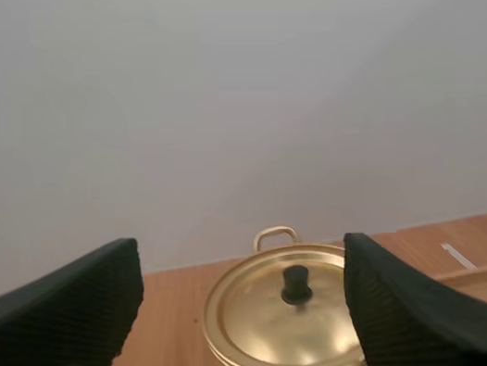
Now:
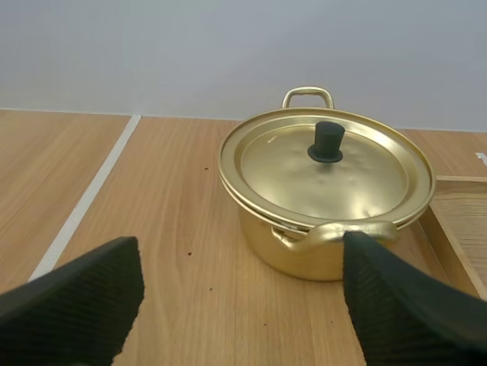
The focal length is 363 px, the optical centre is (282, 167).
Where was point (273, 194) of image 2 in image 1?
[257, 347]
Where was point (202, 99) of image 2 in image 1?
[183, 250]
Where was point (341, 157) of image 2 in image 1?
[311, 295]
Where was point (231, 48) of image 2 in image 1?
[201, 201]
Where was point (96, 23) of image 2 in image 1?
[79, 205]
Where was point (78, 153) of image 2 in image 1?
hidden
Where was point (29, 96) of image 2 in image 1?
[18, 282]
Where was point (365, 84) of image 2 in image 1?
[326, 205]
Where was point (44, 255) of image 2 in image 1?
out of view
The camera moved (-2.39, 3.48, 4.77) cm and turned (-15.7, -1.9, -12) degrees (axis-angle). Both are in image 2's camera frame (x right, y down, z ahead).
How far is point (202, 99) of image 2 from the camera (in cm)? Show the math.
In image 1: (183, 250)
Lens distortion: small
With the camera's turn undone = (183, 250) rotated by (15.7, 1.9, 12) degrees = (193, 129)
Parallax in y = 129 - 99 = 30 px
Pixels from centre = 129 - 167 = -38 px
Depth = (focal length · move down - pixels from centre · move ahead) / parallax = (363 · 3.48 - (-38) · 4.77) / 30 = (1263.24 - (-181.26)) / 30 = 1444.5 / 30 = 48.1 cm
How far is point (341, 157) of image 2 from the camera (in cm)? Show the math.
In image 1: (311, 295)
Lens distortion: small
With the camera's turn undone = (311, 295) rotated by (15.7, 1.9, 12) degrees = (305, 196)
Parallax in y = 196 - 157 = 39 px
Pixels from centre = 196 - 167 = 29 px
Depth = (focal length · move down - pixels from centre · move ahead) / parallax = (363 · 3.48 - 29 · 4.77) / 39 = (1263.24 - 138.33) / 39 = 1124.91 / 39 = 28.8 cm
